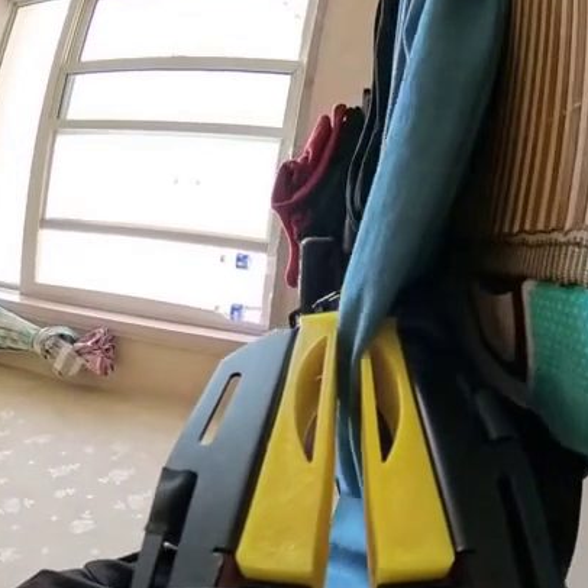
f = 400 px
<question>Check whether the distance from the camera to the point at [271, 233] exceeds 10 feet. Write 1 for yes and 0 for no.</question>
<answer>0</answer>
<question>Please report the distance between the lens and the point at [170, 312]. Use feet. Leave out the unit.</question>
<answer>6.3</answer>
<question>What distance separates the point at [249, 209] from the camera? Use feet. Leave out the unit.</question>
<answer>6.0</answer>
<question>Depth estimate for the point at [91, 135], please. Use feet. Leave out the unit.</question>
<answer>6.4</answer>
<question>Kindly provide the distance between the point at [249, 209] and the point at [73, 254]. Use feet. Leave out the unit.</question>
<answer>3.4</answer>
